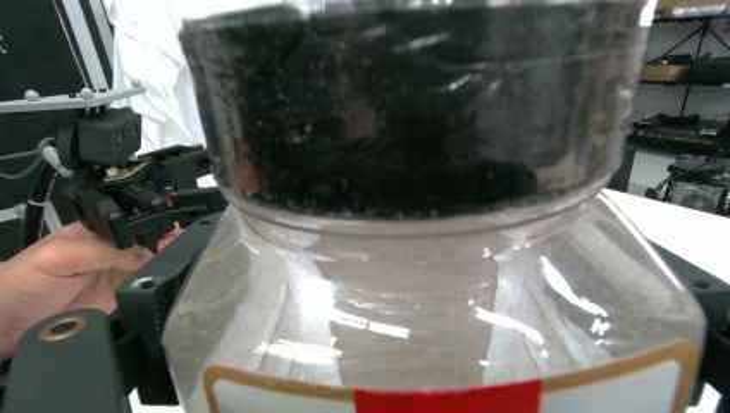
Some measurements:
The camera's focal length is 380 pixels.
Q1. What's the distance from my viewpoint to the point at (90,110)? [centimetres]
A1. about 24.1 centimetres

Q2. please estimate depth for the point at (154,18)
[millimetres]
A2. about 1397 millimetres

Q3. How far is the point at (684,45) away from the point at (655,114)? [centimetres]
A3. about 47.1 centimetres

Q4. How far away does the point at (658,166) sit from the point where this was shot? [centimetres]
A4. about 229.9 centimetres

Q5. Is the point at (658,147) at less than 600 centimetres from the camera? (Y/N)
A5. Y

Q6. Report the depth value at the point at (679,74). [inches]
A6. about 92.3 inches

